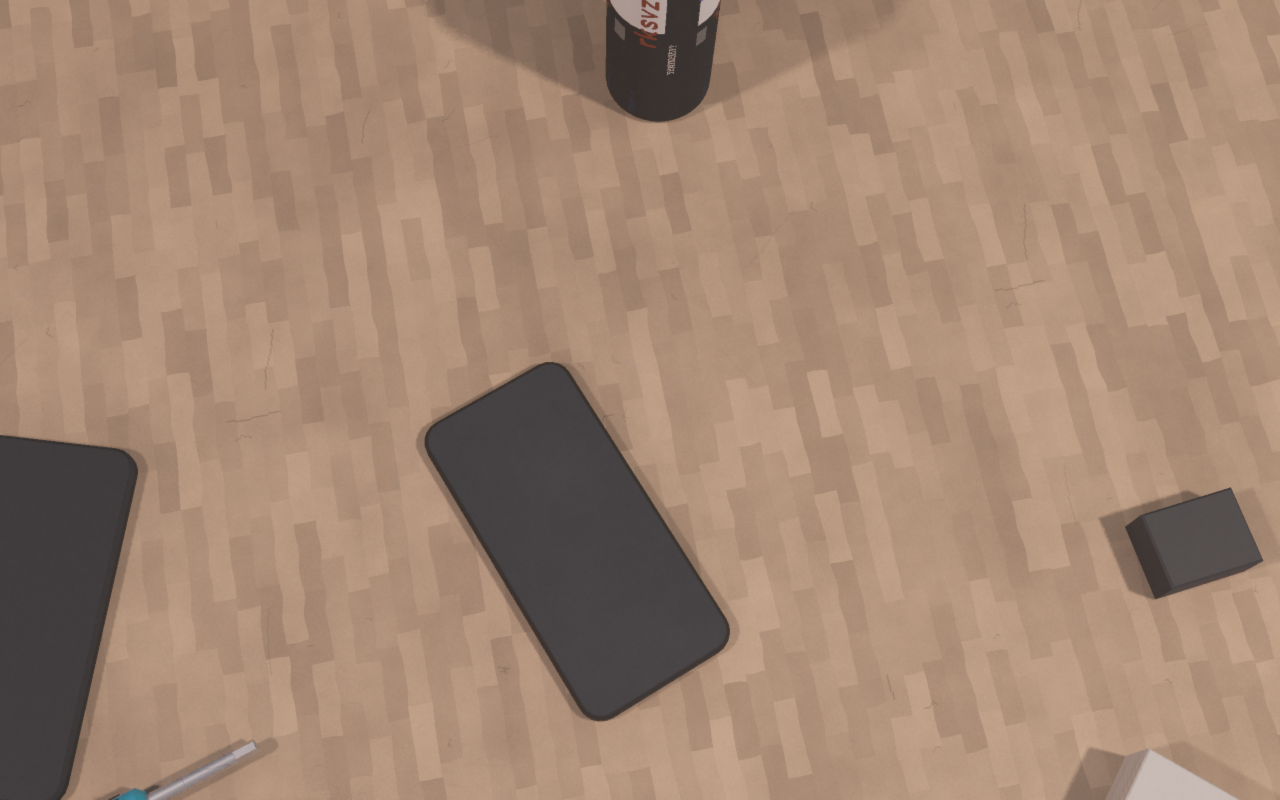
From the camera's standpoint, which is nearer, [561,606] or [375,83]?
[561,606]

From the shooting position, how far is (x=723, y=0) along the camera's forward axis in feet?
2.661

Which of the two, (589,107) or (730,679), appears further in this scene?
(589,107)

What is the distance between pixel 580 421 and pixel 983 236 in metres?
0.222

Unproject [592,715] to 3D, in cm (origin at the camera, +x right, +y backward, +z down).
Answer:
(-2.1, -68.5, 13.8)

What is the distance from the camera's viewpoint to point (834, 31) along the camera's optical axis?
80.7 cm

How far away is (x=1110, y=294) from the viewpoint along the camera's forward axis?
2.506 feet

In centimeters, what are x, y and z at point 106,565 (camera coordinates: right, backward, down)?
(-23.9, -69.9, 7.4)

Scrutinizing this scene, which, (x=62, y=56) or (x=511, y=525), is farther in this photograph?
(x=62, y=56)

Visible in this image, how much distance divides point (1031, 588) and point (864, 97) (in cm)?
26.1

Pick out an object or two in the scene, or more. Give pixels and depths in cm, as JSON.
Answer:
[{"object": "phone", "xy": [577, 541], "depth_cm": 70.9}]

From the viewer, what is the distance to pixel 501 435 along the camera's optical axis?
72.4cm

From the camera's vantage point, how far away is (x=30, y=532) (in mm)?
703

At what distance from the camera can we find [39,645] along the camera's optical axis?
0.687 metres

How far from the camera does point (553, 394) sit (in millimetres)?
731

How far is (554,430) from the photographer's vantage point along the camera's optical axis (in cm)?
72.5

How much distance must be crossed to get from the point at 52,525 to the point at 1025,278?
0.472 m

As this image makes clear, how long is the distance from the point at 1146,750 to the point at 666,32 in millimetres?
377
